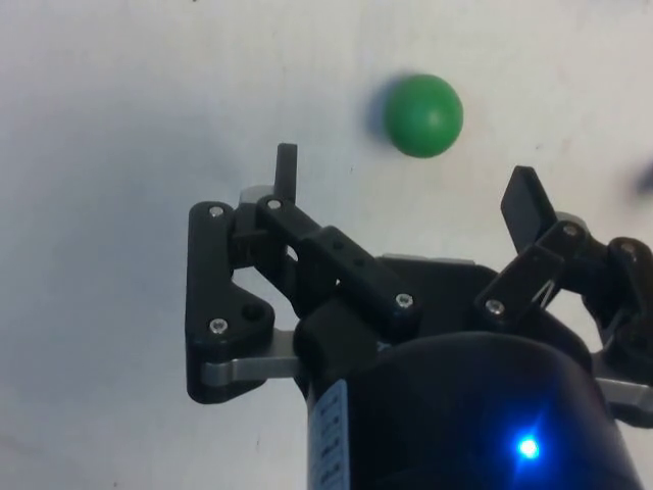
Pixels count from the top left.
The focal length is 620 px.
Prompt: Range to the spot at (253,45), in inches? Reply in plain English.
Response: The spot at (253,45) appears at a camera distance of 13.1 in.

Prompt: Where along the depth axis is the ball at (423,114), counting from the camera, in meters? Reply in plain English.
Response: In this image, the depth of the ball at (423,114) is roughly 0.322 m.

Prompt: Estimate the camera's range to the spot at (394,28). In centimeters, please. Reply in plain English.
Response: Measured from the camera, the spot at (394,28) is 33.3 cm away.

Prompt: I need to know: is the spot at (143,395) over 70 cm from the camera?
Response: no

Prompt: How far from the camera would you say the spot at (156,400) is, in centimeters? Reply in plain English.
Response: The spot at (156,400) is at a depth of 48.1 cm.

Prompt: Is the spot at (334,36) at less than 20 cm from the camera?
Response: no

